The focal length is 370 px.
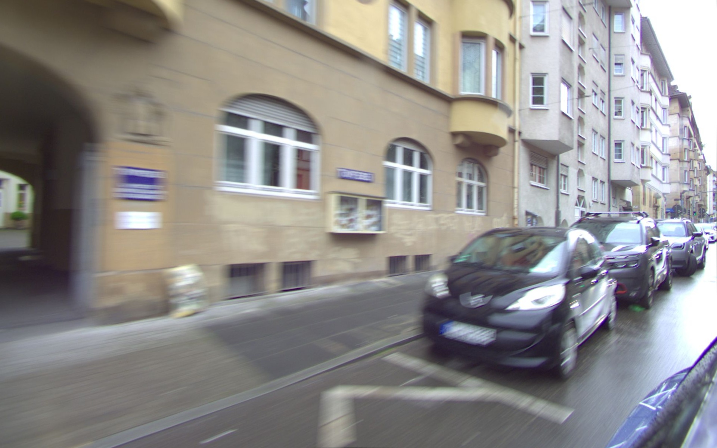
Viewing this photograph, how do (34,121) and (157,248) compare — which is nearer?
(157,248)

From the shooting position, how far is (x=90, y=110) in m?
4.98

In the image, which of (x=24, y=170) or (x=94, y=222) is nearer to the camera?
(x=94, y=222)

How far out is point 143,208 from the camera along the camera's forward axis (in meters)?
4.92

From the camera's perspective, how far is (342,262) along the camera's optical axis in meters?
7.64

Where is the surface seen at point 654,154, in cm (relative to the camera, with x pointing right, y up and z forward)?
(2989, 621, 3681)

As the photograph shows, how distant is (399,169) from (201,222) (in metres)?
5.09

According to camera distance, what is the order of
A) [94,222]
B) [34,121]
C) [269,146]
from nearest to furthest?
[94,222], [269,146], [34,121]

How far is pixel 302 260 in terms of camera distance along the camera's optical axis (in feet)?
24.0

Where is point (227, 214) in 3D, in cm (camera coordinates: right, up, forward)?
(-203, 8, 595)

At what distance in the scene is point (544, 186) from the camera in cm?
1550

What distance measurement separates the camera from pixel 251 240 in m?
6.22

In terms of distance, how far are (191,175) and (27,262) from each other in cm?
666

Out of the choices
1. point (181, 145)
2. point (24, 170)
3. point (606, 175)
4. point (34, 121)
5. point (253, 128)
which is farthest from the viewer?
point (606, 175)

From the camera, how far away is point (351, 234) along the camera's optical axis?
309 inches

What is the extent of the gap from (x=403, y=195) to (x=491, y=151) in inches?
159

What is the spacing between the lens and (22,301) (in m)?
5.46

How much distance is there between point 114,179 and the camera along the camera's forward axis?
4759 mm

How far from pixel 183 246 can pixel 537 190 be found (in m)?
13.8

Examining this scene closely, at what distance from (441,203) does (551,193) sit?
28.1ft

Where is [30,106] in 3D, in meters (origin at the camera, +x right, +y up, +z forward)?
(-7.08, 2.39, 8.13)

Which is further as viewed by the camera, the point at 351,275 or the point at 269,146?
the point at 351,275

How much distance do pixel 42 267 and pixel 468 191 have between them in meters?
11.9
